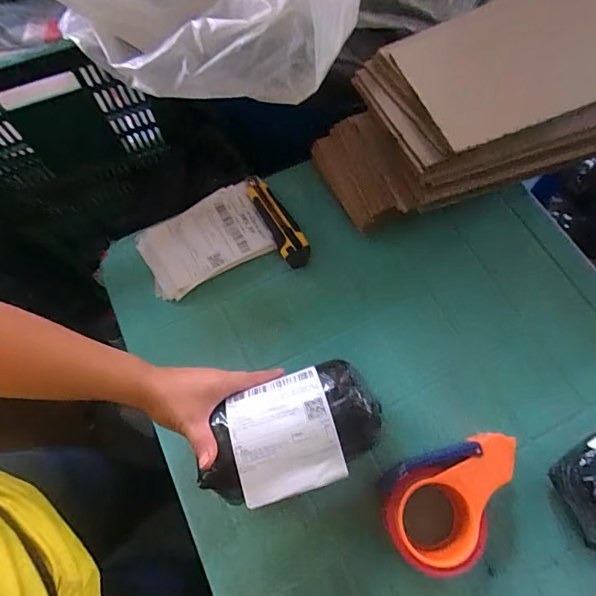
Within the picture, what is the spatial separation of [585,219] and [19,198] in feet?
3.339

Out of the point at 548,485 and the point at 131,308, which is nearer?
the point at 548,485

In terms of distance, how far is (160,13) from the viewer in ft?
1.508

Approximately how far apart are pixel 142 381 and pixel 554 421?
0.472 m

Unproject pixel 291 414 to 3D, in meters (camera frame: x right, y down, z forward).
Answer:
(-0.006, 0.115, 0.409)

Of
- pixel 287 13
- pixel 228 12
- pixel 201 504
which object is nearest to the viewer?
pixel 287 13

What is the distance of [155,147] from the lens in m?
0.682

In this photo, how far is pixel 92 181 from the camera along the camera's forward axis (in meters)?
0.691

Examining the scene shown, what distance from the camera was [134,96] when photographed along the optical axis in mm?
590

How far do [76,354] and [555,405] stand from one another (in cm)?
53.8

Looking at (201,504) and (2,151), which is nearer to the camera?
(201,504)

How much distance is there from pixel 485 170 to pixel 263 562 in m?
0.506

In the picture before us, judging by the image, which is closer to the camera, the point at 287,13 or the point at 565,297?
the point at 287,13

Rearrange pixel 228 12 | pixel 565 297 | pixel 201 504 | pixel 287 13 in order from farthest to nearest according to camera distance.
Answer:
pixel 565 297
pixel 201 504
pixel 228 12
pixel 287 13

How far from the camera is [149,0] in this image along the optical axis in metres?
0.460

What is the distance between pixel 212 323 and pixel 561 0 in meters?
0.597

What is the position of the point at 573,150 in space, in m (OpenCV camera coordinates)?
(0.338, -0.180, 0.511)

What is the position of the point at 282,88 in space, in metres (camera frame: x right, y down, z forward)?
(-0.016, -0.221, 0.440)

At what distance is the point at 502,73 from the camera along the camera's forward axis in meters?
0.579

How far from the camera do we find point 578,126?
49.0 centimetres

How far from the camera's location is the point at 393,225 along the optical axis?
1.824ft

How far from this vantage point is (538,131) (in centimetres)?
47.0

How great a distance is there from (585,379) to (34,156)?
0.812 metres
